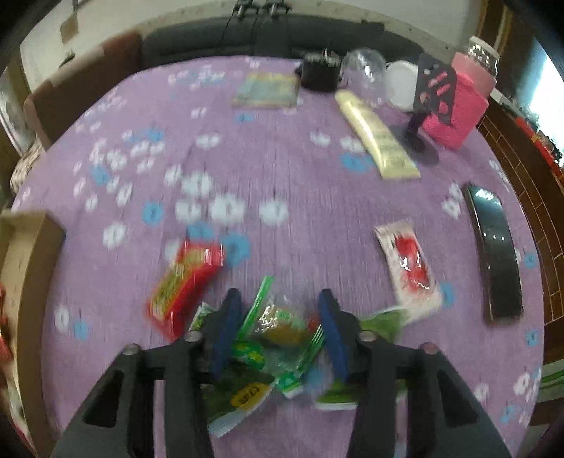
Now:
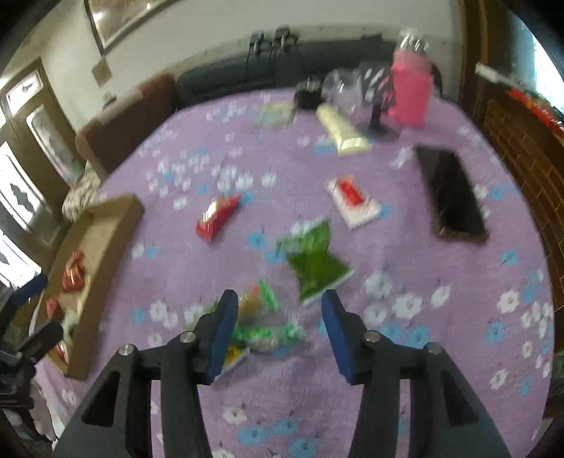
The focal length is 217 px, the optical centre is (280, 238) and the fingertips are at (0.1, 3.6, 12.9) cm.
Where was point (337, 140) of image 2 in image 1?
[376, 151]
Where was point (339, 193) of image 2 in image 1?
[398, 259]
